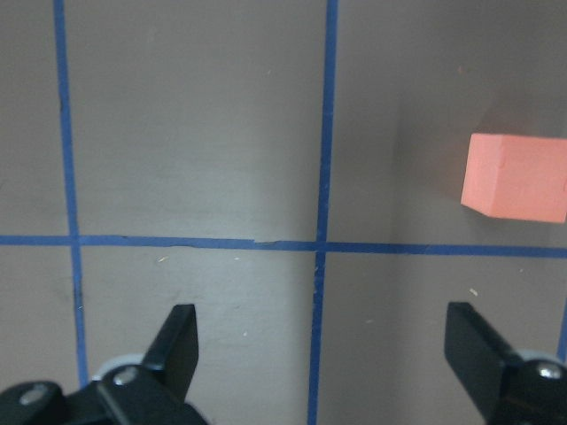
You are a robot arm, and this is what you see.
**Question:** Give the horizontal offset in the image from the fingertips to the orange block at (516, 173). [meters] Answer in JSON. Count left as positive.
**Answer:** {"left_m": -0.159}

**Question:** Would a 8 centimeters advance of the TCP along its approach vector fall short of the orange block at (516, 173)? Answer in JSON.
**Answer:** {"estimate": true}

